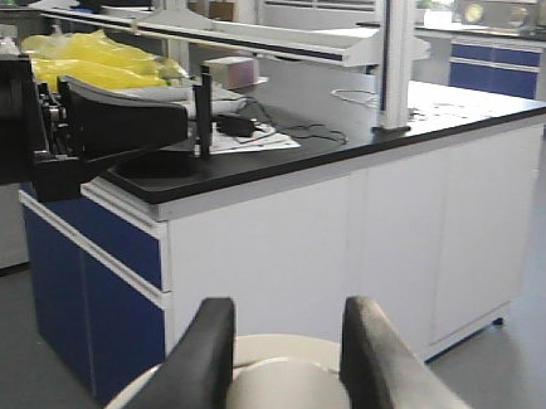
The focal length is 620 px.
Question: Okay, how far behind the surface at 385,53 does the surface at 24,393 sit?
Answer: approx. 0.28 meters

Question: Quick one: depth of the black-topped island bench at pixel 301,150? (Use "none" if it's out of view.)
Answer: approx. 1.36 meters

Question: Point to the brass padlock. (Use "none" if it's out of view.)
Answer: none

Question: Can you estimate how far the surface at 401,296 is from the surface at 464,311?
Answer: approx. 0.35 meters

